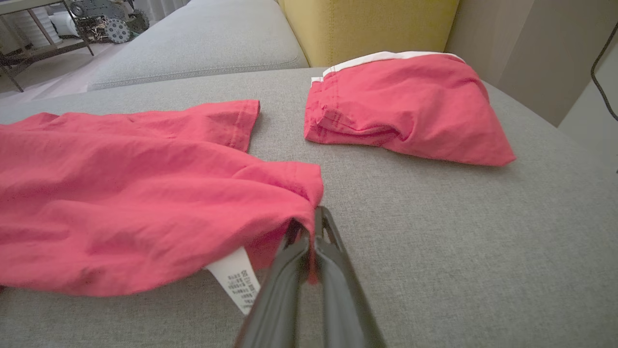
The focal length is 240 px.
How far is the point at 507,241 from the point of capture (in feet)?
0.565

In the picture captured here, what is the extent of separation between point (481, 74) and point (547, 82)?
0.132 metres

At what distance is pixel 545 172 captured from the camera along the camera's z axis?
0.721ft

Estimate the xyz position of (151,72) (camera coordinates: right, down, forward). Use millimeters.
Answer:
(-368, -279, 538)

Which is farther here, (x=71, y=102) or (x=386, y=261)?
(x=71, y=102)

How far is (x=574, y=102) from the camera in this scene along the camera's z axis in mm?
506

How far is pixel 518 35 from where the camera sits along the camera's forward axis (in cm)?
39.6

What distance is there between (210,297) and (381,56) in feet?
1.020

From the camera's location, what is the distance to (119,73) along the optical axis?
21.17 inches

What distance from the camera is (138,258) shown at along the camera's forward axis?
0.402 ft

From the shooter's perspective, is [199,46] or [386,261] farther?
[199,46]

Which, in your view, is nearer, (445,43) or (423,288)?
(423,288)

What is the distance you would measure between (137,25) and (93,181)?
3.182 meters

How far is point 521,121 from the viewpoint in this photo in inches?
11.13

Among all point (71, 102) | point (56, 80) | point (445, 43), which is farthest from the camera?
point (56, 80)

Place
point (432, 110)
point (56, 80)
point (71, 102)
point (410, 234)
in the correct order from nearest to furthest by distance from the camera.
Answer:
point (410, 234) → point (432, 110) → point (71, 102) → point (56, 80)

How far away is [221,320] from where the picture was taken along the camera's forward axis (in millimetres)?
144

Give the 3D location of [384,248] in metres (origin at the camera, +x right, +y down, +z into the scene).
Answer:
(0.052, 0.039, 0.170)

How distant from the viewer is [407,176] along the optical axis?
8.32 inches

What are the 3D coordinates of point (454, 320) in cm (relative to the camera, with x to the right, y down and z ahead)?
(8.7, 7.7, 14.2)

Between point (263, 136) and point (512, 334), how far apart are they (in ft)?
0.816

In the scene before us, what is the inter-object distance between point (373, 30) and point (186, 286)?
572 millimetres

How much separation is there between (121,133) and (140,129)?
15 millimetres
